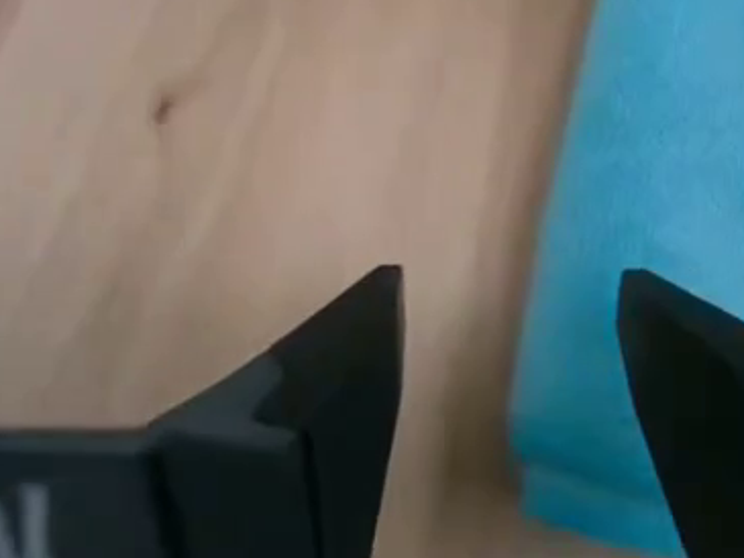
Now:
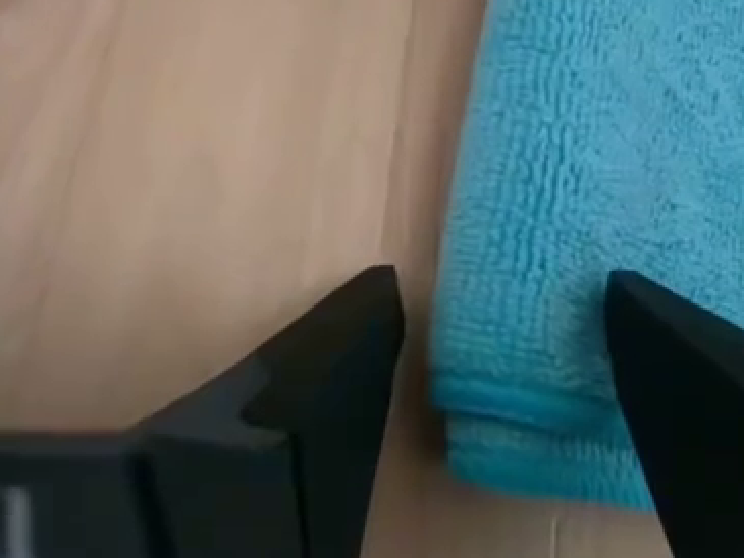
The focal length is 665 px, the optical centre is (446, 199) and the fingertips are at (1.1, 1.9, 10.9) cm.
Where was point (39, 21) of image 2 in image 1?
[210, 113]
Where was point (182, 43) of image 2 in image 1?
[316, 138]
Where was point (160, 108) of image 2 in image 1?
[296, 187]
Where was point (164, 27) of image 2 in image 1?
[302, 125]
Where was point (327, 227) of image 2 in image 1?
[427, 284]
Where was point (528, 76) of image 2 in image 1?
[608, 160]
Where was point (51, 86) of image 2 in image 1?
[215, 166]
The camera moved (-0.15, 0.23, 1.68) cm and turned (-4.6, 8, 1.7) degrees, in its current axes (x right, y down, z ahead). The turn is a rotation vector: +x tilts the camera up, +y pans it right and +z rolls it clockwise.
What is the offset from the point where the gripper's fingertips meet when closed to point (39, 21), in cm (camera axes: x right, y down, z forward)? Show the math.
Match in image 1: (210, 113)
Lens distortion: too large to triangulate
Depth by eye ≈ 9.1 cm
Right of the camera = (x - centre x) * depth / focal length = (39 - 446) * 9.1 / 665 = -5.6 cm
Down from the camera = (y - centre y) * depth / focal length = (21 - 199) * 9.1 / 665 = -2.4 cm
From the fingertips = (right, down, depth) - fingertips = (-5.6, -2.4, 9.1) - (1.1, 1.9, 10.9) = (-6.7, -4.3, -1.8) cm
Would the fingertips close on that exact spot? no
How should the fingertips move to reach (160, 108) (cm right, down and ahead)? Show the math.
Match in image 1: (296, 187)
Lens distortion: small, but there's too little parallax to triangulate reliably
Depth by eye ≈ 9.6 cm
Right of the camera = (x - centre x) * depth / focal length = (160 - 446) * 9.6 / 665 = -4.1 cm
Down from the camera = (y - centre y) * depth / focal length = (108 - 199) * 9.6 / 665 = -1.3 cm
From the fingertips = (right, down, depth) - fingertips = (-4.1, -1.3, 9.6) - (1.1, 1.9, 10.9) = (-5.2, -3.2, -1.3) cm
Would the fingertips close on that exact spot? no
